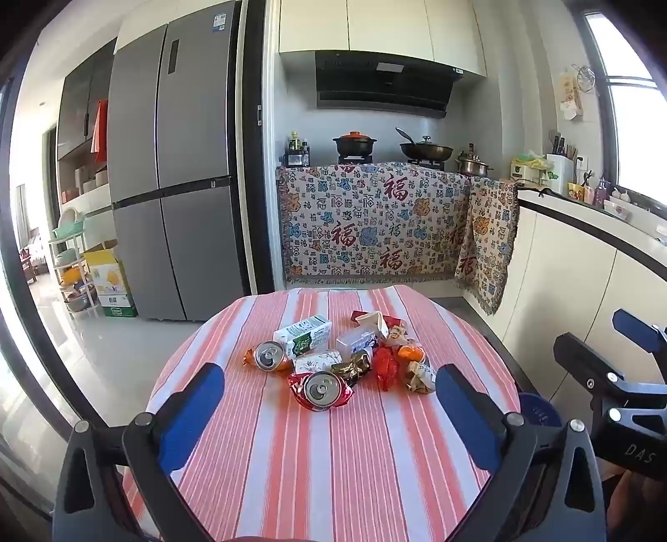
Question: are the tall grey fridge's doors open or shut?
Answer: shut

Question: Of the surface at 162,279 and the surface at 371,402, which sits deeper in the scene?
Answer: the surface at 162,279

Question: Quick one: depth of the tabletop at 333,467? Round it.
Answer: about 27 cm

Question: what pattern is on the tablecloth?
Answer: pink and white stripes

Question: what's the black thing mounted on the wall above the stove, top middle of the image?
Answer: a range hood

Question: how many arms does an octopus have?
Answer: eight

